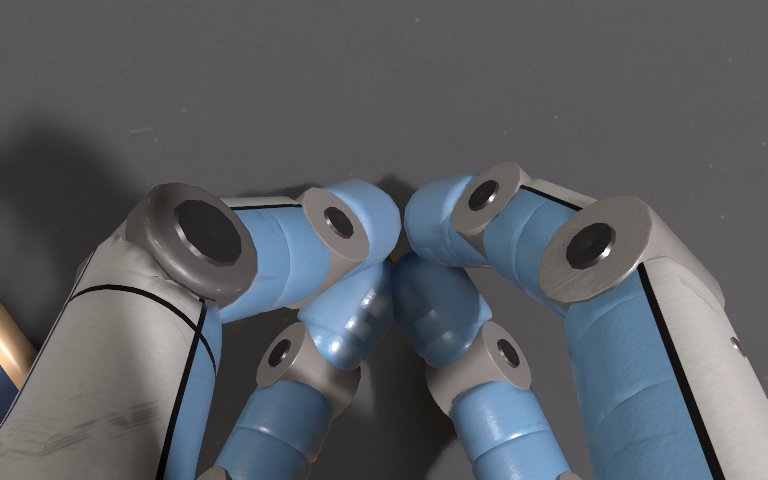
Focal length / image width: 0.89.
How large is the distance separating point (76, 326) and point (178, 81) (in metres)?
0.097

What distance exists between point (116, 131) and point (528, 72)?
0.090m

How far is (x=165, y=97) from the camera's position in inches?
5.81

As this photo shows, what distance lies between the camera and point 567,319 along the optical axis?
0.073 m

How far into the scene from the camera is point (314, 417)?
0.114 metres

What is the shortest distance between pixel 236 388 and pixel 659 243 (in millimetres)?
114

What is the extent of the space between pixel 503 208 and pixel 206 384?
0.161 feet

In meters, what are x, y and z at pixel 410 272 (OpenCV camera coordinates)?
(0.005, 0.006, 0.120)

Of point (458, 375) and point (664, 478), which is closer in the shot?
point (664, 478)

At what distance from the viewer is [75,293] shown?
0.217ft

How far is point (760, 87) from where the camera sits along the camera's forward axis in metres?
0.145

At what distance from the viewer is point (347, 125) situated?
148 mm

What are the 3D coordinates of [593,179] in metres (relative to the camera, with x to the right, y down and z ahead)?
(0.046, -0.013, 0.149)

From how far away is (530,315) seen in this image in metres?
0.155

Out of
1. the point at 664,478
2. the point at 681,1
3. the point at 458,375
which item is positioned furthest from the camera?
the point at 681,1

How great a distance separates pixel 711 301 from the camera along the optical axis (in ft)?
0.218

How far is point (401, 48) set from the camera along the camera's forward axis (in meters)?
0.145

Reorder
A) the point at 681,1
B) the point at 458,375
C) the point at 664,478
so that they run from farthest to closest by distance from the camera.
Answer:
the point at 681,1 > the point at 458,375 > the point at 664,478

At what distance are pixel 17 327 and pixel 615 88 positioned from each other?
0.142 m

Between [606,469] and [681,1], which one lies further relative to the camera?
[681,1]

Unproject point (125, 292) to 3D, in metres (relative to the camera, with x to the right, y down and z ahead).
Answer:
(-0.024, 0.005, 0.064)

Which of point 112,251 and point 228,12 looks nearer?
point 112,251

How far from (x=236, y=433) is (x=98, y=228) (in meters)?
0.066
